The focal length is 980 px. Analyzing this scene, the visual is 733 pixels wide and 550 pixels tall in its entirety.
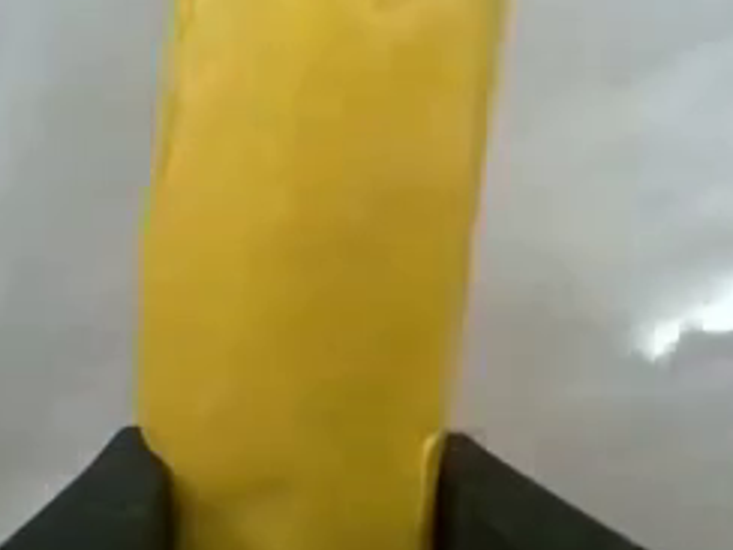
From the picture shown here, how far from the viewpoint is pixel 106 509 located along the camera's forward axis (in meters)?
0.081

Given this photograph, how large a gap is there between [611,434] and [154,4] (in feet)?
0.331

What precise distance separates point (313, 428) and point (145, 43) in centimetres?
9.6

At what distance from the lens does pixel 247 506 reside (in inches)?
3.48

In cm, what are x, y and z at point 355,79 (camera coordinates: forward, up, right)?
(8.3, 1.6, -0.1)

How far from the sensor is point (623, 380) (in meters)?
0.157

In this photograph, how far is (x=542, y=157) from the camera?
0.156m

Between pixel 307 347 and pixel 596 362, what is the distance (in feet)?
0.269

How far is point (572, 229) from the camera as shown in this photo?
15.7 cm

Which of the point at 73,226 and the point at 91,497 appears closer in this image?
the point at 91,497

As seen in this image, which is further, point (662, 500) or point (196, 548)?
point (662, 500)

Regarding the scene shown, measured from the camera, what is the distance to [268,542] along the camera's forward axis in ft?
0.292

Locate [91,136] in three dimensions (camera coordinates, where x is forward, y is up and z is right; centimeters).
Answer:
(16.3, 2.4, -4.7)

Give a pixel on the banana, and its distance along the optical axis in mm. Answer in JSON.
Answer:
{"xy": [337, 205], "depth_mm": 84}

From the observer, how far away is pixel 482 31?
0.283 feet

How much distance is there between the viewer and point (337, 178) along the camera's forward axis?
8.4 cm

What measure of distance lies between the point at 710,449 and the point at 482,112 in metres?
0.090
